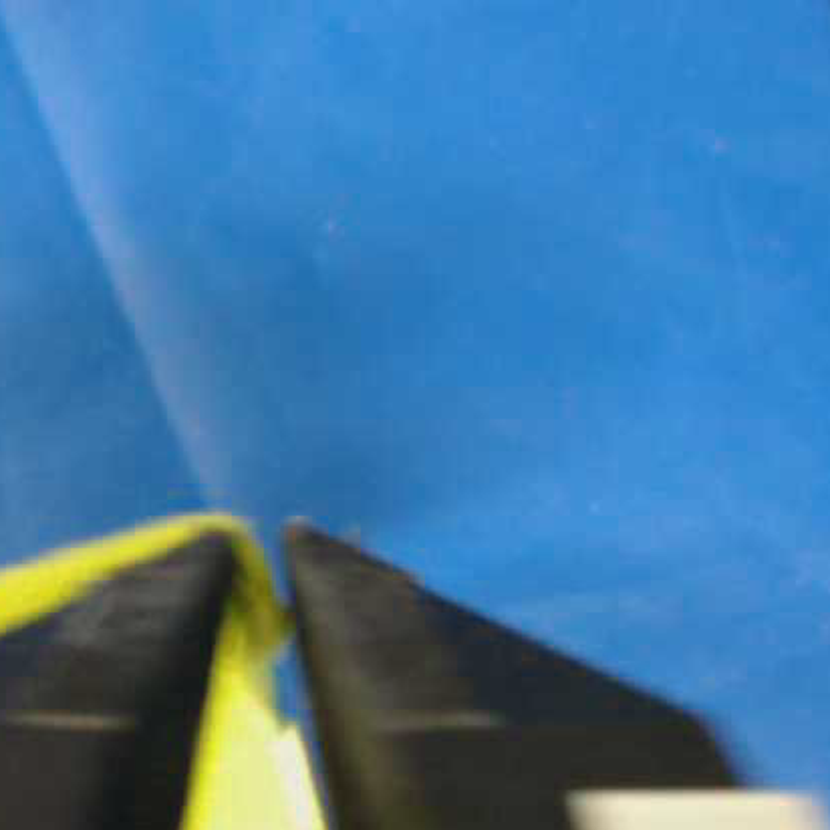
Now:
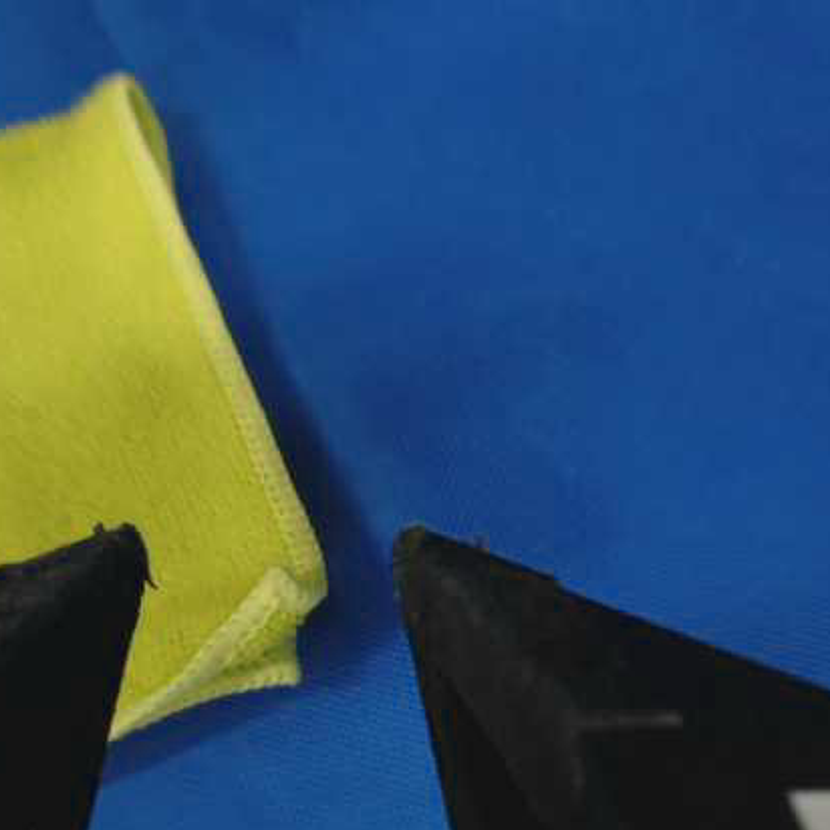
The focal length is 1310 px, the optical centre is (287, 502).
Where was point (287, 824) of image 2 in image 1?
out of view
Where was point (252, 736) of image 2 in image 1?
out of view
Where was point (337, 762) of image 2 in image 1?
out of view
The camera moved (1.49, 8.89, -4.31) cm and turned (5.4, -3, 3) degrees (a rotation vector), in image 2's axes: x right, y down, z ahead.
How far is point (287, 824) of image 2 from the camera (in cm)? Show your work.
In image 1: out of view, so can't triangulate
Depth by eye: about 26.4 cm
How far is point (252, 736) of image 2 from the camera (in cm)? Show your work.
In image 1: out of view, so can't triangulate
Depth by eye: about 27.0 cm
